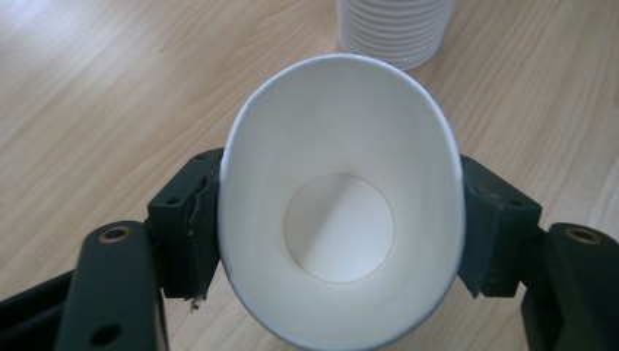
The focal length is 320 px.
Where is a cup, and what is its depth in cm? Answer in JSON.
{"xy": [390, 29], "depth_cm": 18.0}
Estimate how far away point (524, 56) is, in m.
0.207
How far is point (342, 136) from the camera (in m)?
0.107
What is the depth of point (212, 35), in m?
0.246
